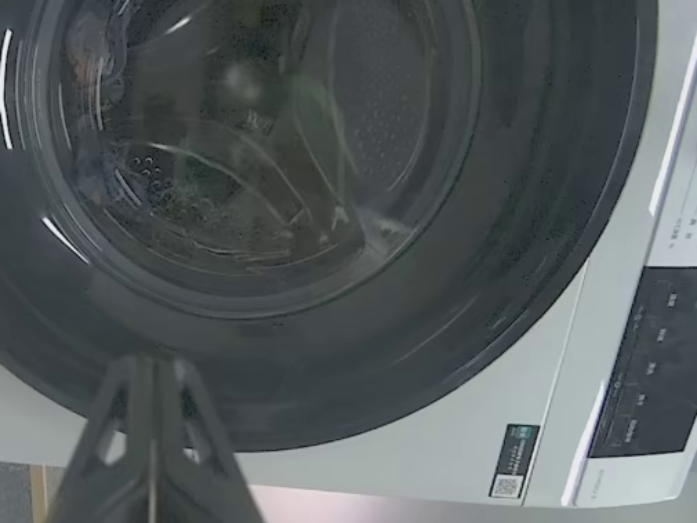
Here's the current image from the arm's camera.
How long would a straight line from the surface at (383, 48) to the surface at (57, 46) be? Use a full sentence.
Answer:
The distance from the surface at (383, 48) to the surface at (57, 46) is 22.1 cm.
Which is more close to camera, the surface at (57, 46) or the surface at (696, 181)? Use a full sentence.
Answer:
In the comparison between the surface at (57, 46) and the surface at (696, 181), the closer to the camera is the surface at (57, 46).
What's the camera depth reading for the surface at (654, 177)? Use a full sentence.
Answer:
The camera sees the surface at (654, 177) at a depth of 50.7 cm.
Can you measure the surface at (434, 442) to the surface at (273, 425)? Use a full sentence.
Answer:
Between the surface at (434, 442) and the surface at (273, 425), the distance is 15.1 cm.
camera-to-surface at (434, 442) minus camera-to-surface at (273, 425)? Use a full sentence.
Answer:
From the camera, the surface at (434, 442) is more distant than the surface at (273, 425) by 9.3 cm.
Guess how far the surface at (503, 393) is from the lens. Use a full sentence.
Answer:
Seen from the camera, the surface at (503, 393) lies at a depth of 54.9 cm.
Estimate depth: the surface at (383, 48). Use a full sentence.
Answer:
The range from the camera to the surface at (383, 48) is 47.6 cm.
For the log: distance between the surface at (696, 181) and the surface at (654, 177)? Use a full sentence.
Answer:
The actual distance between the surface at (696, 181) and the surface at (654, 177) is close to 2.9 cm.
